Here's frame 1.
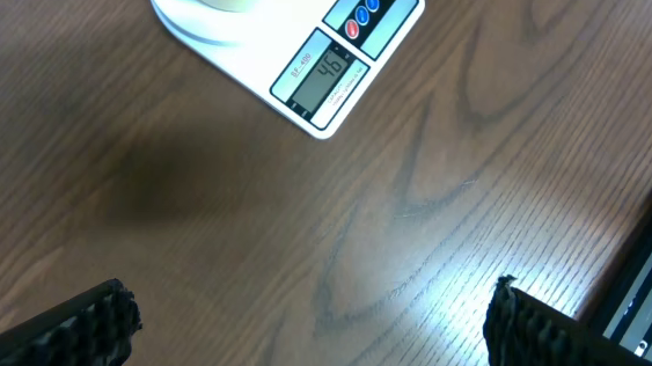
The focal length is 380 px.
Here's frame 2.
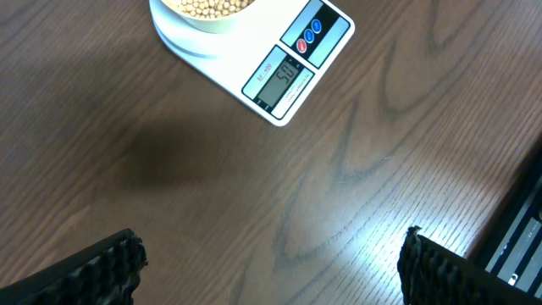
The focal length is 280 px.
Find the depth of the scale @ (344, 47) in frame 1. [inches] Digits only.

12

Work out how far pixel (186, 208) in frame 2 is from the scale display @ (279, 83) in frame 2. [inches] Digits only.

7

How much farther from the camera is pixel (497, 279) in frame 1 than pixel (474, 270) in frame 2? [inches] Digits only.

10

